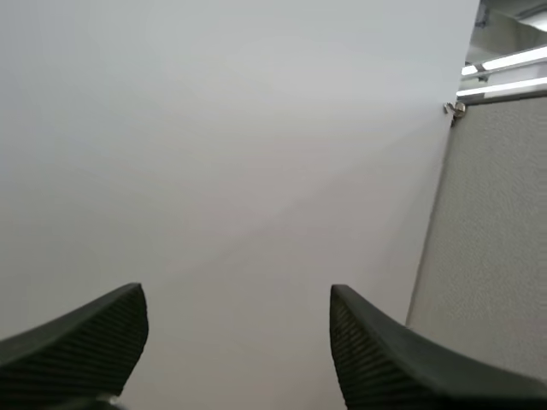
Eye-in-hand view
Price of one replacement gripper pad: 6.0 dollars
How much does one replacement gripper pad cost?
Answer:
6.0 dollars
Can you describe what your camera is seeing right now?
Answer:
I see a plain, pale flat surface filling most of the view, with a textured grey panel and bright lights on the right and two dark ridged gripper fingers at the bottom.
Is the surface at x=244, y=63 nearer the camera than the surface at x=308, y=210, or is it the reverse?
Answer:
the surface at x=244, y=63
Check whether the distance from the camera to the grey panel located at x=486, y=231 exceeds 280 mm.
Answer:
yes
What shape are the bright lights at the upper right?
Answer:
Long, thin strips
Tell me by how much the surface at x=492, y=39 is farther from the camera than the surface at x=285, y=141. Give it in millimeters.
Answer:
2646 mm
